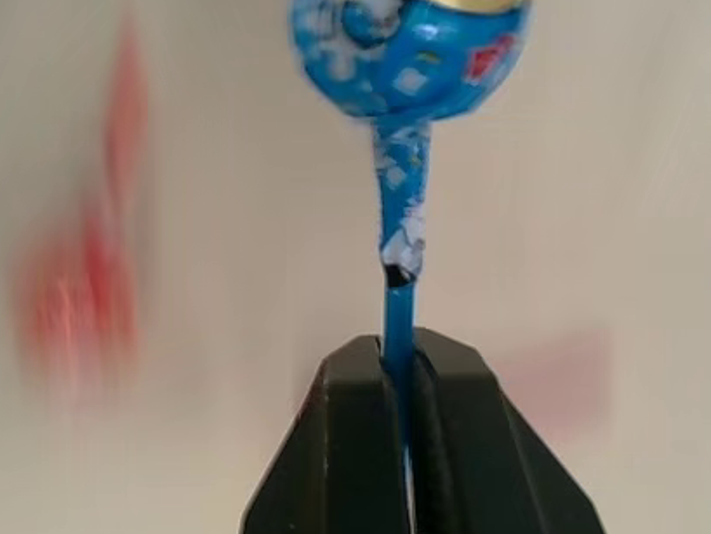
Point 404,400 is how far from the camera? Answer in a sentence. The estimated depth of point 404,400 from the camera is 8.4 cm.
Point 376,4 is how far from the camera? Answer in a sentence. The estimated depth of point 376,4 from the camera is 8.8 cm.
Point 112,287 is how far from the camera? Answer in a sentence. The estimated depth of point 112,287 from the camera is 16.2 cm.
Point 289,461 is how far from the camera? Answer in a sentence. The estimated depth of point 289,461 from the camera is 6.9 cm.
Point 310,28 is how far from the camera? Answer in a sentence. The estimated depth of point 310,28 from the camera is 9.3 cm.
Point 414,371 is how far from the camera? Answer in a sentence. The estimated depth of point 414,371 from the camera is 8.4 cm.
i need the depth for point 275,487
Answer in a sentence. The z-distance from the camera to point 275,487 is 6.7 cm.
